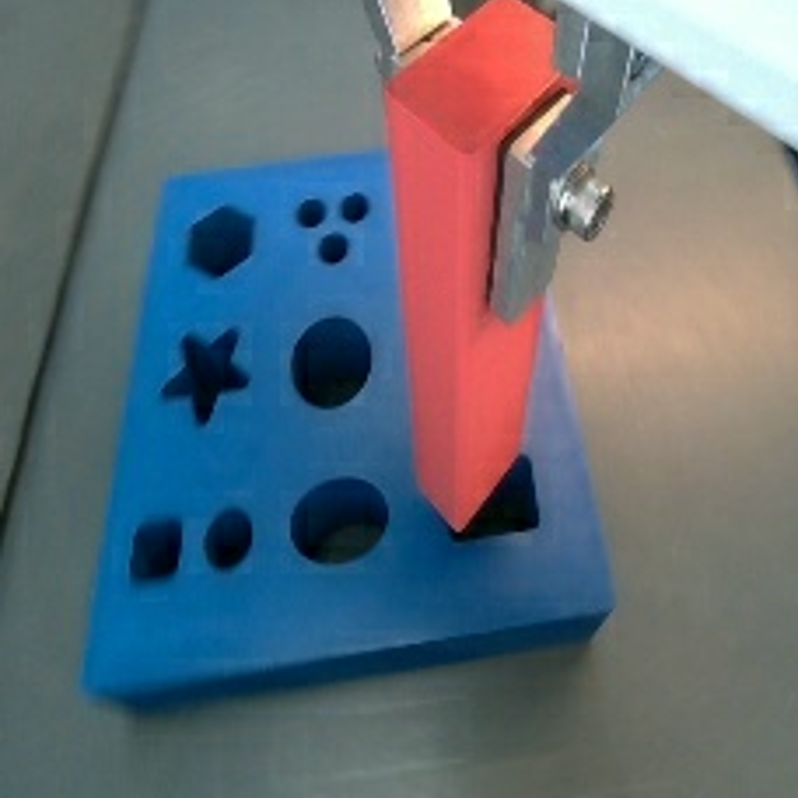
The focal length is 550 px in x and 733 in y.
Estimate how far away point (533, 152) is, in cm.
11.3
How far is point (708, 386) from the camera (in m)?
0.336
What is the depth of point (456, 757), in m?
0.257
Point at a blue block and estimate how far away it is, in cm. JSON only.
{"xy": [267, 439], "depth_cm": 27.1}
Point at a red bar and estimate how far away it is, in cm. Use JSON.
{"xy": [453, 113], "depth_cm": 12.0}
